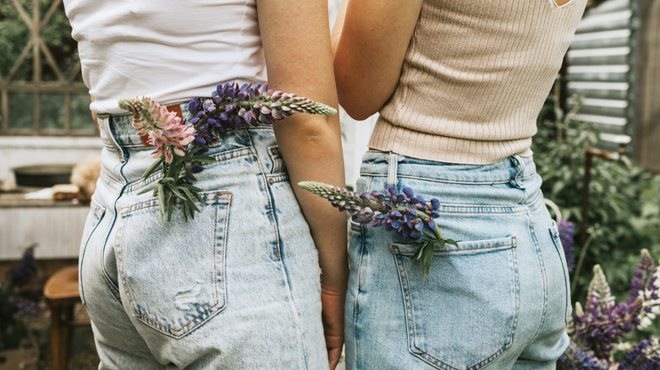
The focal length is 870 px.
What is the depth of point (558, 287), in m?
1.107
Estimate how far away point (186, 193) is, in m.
0.993
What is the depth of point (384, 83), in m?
1.098
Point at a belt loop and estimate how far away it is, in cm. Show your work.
Position in the image: (111, 135)
Endpoints: (101, 116), (124, 161)
Size in the image = sqrt((124 - 101)^2 + (161 - 116)^2) = 51 px
True size ≈ 6.3 cm
Distance from the camera = focal length * true size / size in the image = 870 * 6.3 / 51 = 107.5 cm
